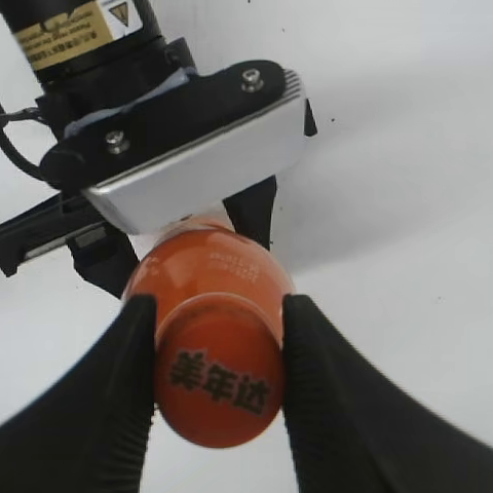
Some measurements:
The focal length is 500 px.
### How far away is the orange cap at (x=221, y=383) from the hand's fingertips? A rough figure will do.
about 1 cm

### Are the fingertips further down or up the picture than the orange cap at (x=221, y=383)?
up

